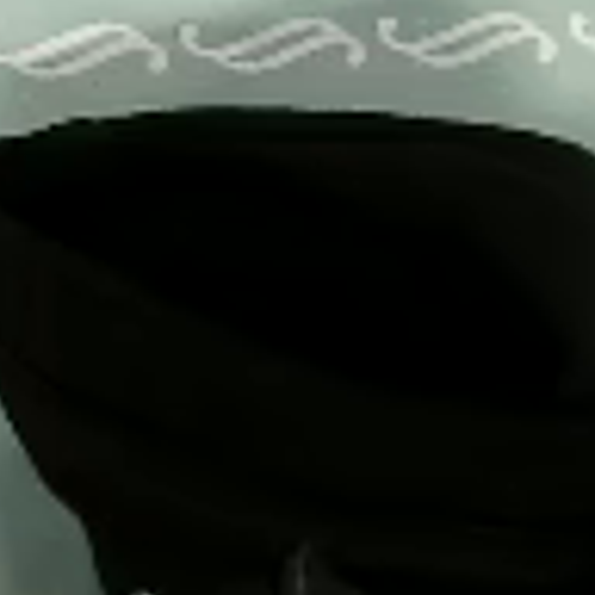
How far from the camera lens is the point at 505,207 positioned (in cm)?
23.3

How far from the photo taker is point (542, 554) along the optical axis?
0.225m

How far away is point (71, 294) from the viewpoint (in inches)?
8.75

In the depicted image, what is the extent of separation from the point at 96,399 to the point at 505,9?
110 millimetres

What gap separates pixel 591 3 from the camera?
0.273 m

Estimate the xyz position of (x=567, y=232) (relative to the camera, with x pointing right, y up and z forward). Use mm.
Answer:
(45, 11, 237)

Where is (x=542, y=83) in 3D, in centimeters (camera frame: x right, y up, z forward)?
(4.7, 4.1, 27.7)

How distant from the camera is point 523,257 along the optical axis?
234mm

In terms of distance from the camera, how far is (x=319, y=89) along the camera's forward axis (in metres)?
0.268

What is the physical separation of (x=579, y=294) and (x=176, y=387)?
70mm

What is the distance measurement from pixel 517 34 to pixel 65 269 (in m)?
0.104

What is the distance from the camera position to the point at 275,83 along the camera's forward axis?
10.50 inches

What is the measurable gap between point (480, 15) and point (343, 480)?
0.325 feet

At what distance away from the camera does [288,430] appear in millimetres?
220

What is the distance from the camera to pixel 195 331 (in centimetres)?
21.8

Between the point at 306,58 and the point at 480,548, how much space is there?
98 millimetres

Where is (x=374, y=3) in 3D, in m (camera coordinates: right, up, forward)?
(0.014, 0.055, 0.265)
